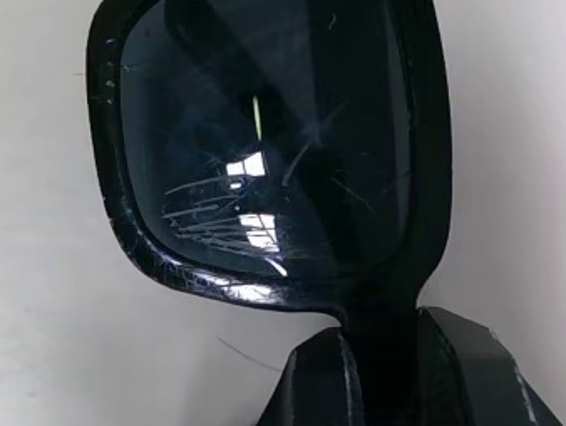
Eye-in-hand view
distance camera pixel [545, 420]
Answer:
7.2 cm.
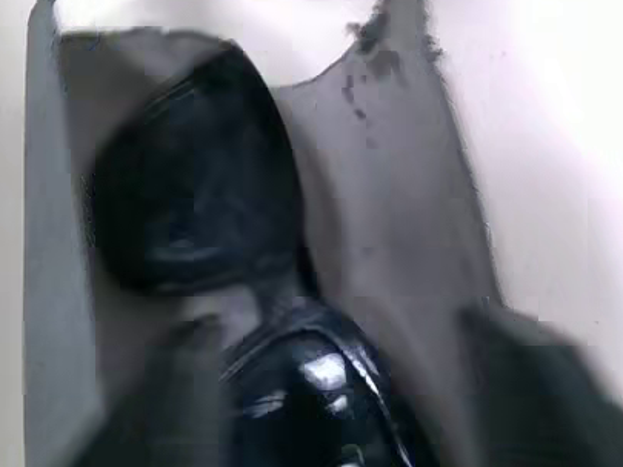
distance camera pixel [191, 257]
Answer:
11.1 cm.
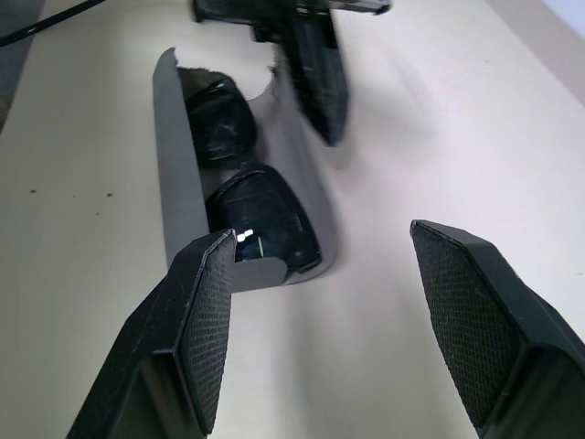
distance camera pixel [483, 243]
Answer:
7.5 cm.
